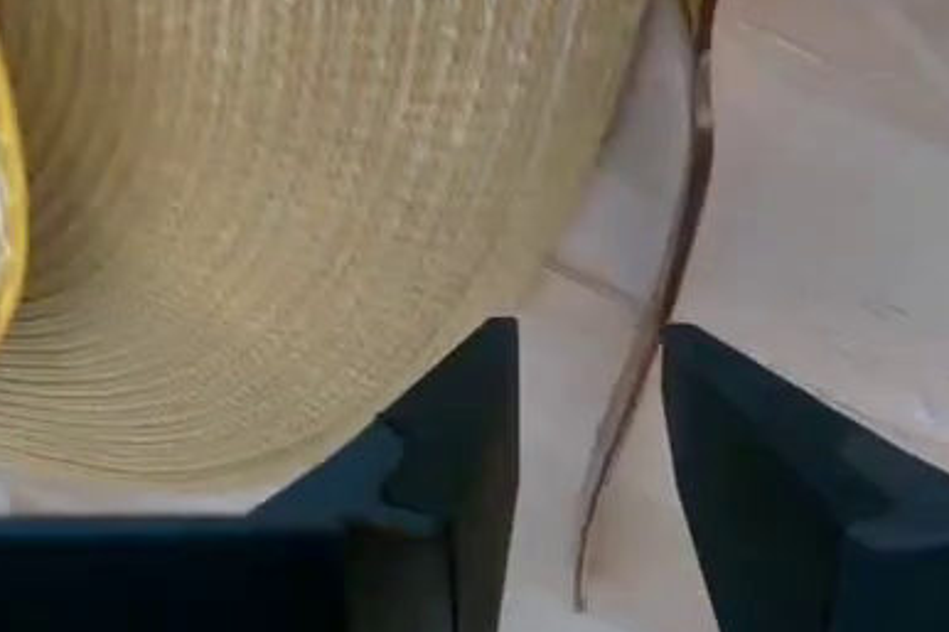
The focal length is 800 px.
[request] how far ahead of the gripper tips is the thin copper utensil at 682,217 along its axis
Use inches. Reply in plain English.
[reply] Approximately 0.5 in.
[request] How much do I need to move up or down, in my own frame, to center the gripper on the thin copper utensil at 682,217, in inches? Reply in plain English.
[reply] The thin copper utensil at 682,217 is 0.6 in up.
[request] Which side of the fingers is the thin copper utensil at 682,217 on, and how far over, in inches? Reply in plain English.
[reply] 0.5 in right, approximately.
